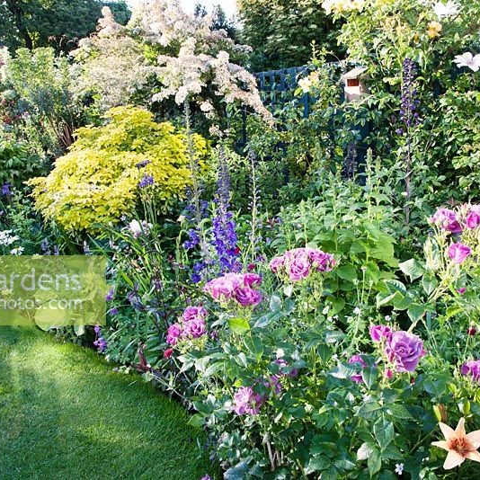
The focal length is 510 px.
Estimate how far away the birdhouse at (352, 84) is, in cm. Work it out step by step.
Endpoints: (356, 66), (356, 101)
Physical span ≈ 26.7 cm
Span in the image = 101 - 66 = 35 px
Depth = focal length · physical span / span in the image = 510 · 26.7 / 35 = 389.1 cm
